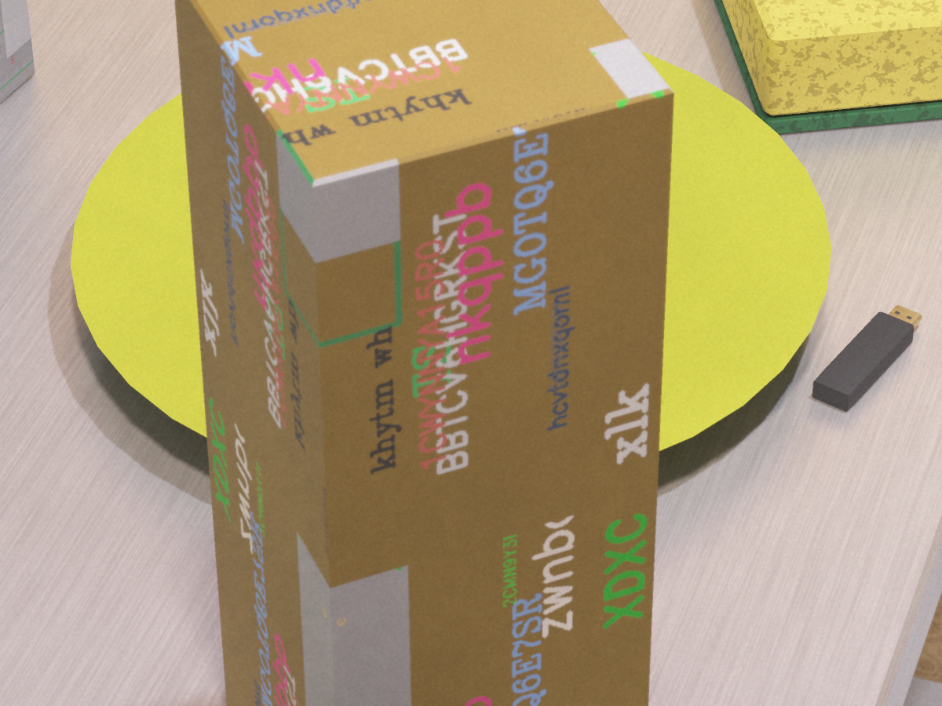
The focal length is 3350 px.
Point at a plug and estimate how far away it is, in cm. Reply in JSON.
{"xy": [866, 358], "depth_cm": 88.2}
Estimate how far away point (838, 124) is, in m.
0.97
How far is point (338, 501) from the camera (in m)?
0.66
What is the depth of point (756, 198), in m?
0.92
